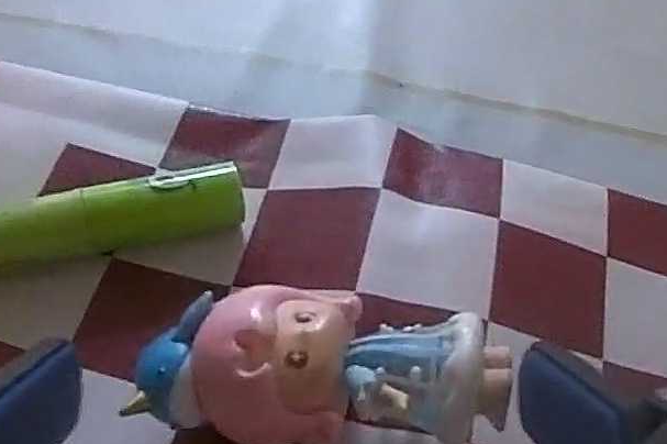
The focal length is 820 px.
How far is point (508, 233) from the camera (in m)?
0.208
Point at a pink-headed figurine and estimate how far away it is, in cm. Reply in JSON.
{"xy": [309, 367], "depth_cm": 15.0}
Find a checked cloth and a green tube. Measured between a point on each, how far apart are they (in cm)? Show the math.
Checked cloth: pixel (597, 278), depth ~ 20.5 cm
Green tube: pixel (91, 231), depth ~ 19.9 cm
Gap in the image plane ~ 13.0 cm
Depth gap = 20.5 - 19.9 = 0.6 cm
Total distance = sqrt(gap in the image plane**2 + depth gap**2) = sqrt(13.0**2 + 0.6**2) = 13.0 cm
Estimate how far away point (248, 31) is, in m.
0.272
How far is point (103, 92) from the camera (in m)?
0.247
